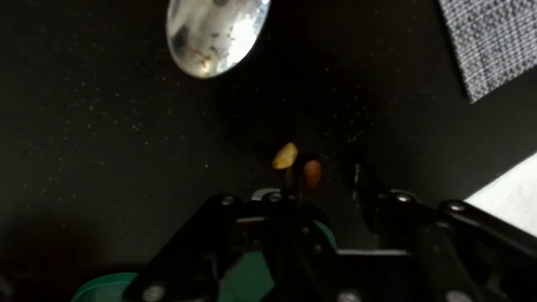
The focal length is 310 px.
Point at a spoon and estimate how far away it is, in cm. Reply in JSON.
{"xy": [215, 35], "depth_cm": 10.7}
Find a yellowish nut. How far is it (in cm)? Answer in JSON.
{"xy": [285, 156], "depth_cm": 15.4}
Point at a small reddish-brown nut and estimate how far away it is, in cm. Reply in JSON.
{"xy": [312, 173], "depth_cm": 16.3}
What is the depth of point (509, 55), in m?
0.140
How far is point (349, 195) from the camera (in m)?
0.176
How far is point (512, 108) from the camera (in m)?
0.155
